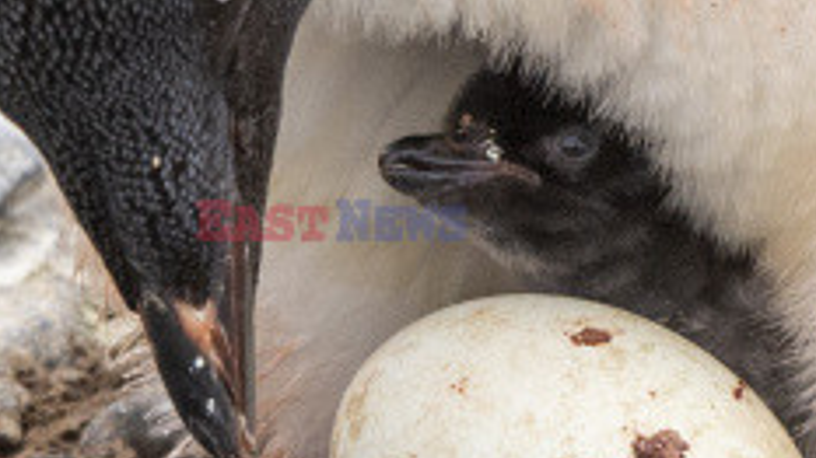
Operator: So how far away from us is the white egg in this picture in inches?
Robot: approx. 19.2 inches
Operator: depth of the penguin chick
Use inches.
Robot: approx. 20.7 inches
Operator: How far is point (113, 64) from me, looking through this camera in inches?
Robot: approx. 17.7 inches
Operator: Which one's nearer, point (113, 54) or point (40, 417)?
Robot: point (113, 54)
Operator: Report the depth value at point (344, 103). Use inches.
Robot: approx. 21.2 inches
Operator: Tell me the distance between the white egg near (555, 431) and the penguin chick near (590, 218). Use inches.
Robot: approx. 1.9 inches
